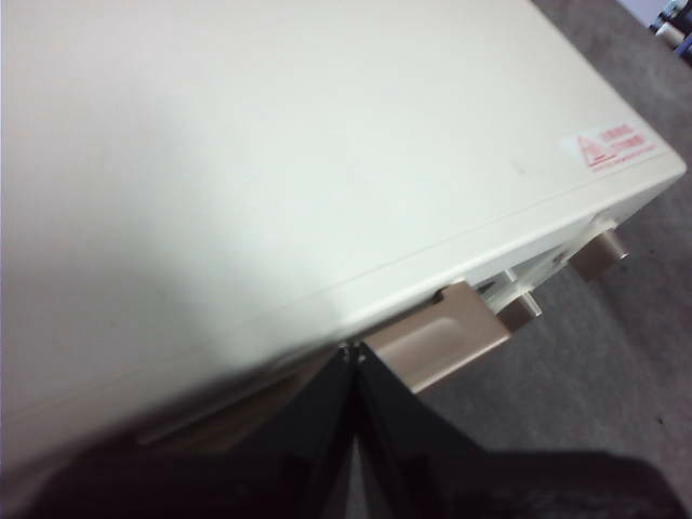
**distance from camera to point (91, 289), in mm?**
Depth: 131 millimetres.

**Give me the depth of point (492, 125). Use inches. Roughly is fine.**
I'd say 8 inches.

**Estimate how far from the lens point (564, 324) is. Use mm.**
432 millimetres or so.

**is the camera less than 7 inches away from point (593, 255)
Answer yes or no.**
no

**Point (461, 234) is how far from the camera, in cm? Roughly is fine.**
Approximately 18 centimetres.

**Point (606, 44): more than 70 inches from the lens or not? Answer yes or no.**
no

